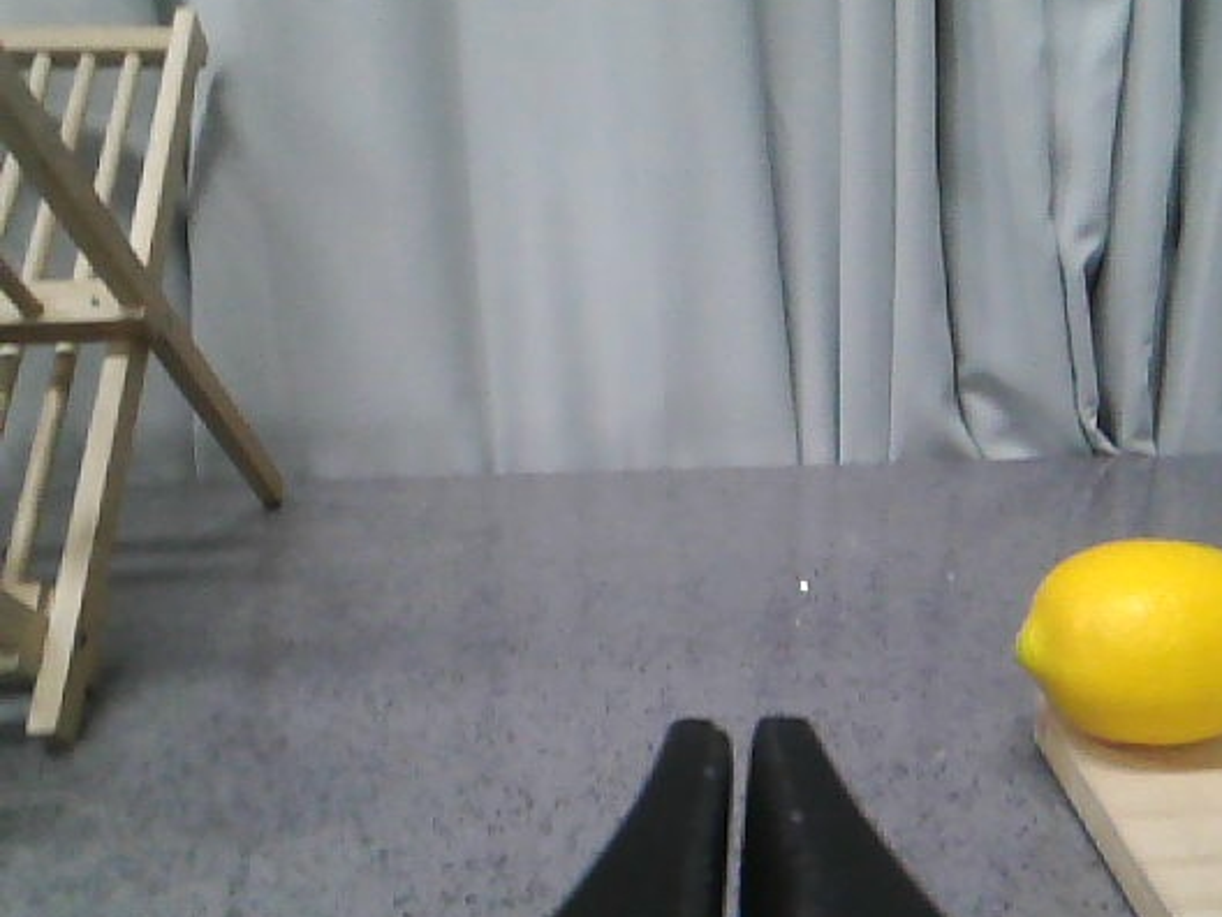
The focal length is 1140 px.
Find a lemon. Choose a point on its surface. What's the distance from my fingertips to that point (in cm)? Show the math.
Where the fingertips would meet: at (737, 799), depth ≈ 11.6 cm
Lemon: at (1160, 642), depth ≈ 33.7 cm
Forward = object depth − fingertip depth = 33.7 − 11.6 = 22.1 cm
Right of the fingertips ≈ 12.3 cm
Down from the fingertips ≈ 1.6 cm
Total distance = √(forward² + right² + down²) = √(22.1² + 12.3² + 1.6²) = 25.3 cm
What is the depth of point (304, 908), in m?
0.331
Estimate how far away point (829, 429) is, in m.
0.740
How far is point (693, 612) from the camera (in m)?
0.522
